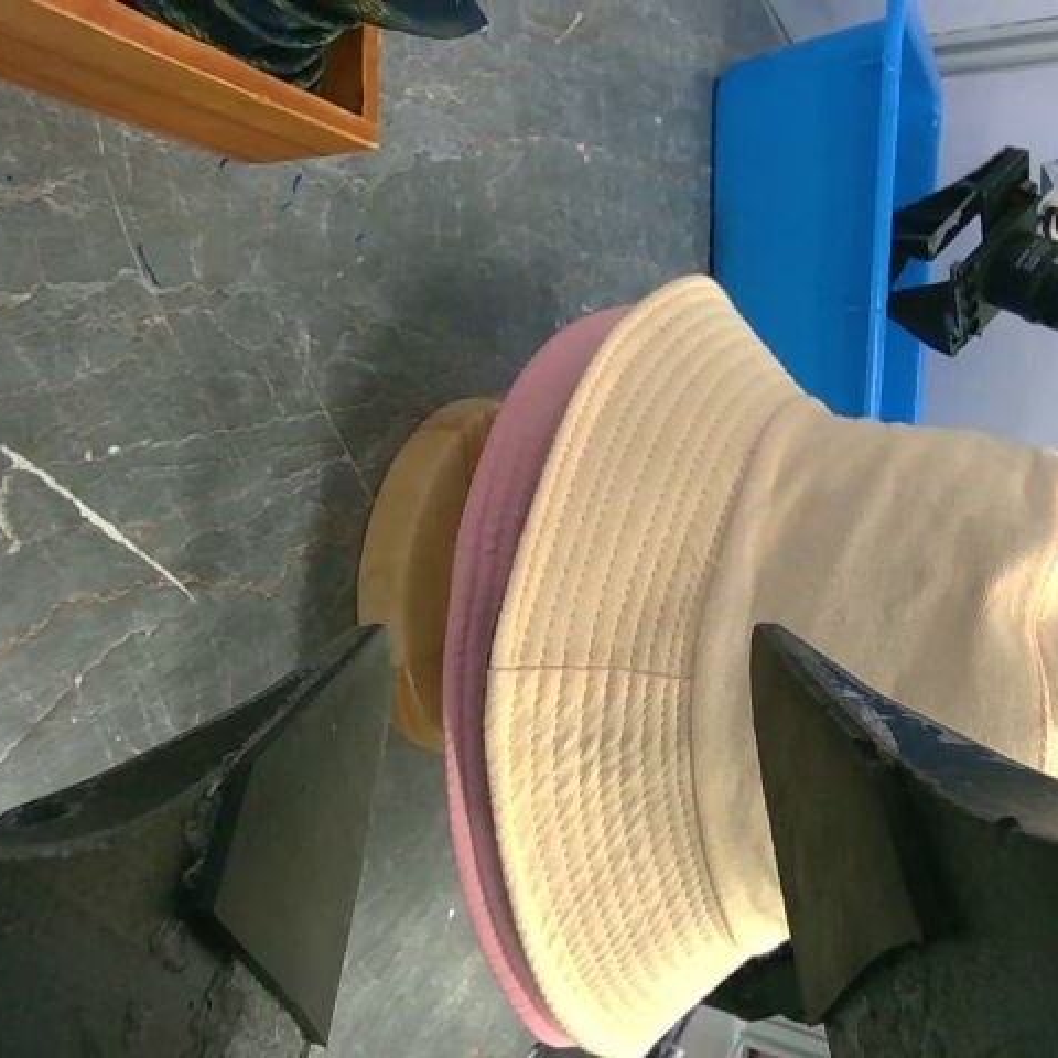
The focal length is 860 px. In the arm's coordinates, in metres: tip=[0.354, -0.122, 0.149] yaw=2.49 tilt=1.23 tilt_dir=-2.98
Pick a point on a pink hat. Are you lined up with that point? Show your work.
Pink hat: at (472, 563)
Spot straight below the gripper: (66, 574)
Gap right in the picture ~ 0.076 m
Gap up in the picture ~ -0.004 m
Picture right, in the arm's axes = (cos(yaw), sin(yaw)) = (cos(2.49), sin(2.49)) = (-0.795, 0.606)
Picture up, in the arm's axes = (-sin(yaw), cos(yaw)) = (-0.606, -0.795)
Move = gap right * picture right + gap up * picture up = 0.076 * (-0.795, 0.606) + (-0.004) * (-0.606, -0.795) = (-0.058, 0.049) m
New position = tip + move = (0.354, -0.122) + (-0.058, 0.049) = (0.296, -0.073) m
Distance to move = sqrt((-0.058)**2 + 0.049**2) = 0.076 m
Lined up (within 0.02 m)? 0.076 >= 0.02, so no
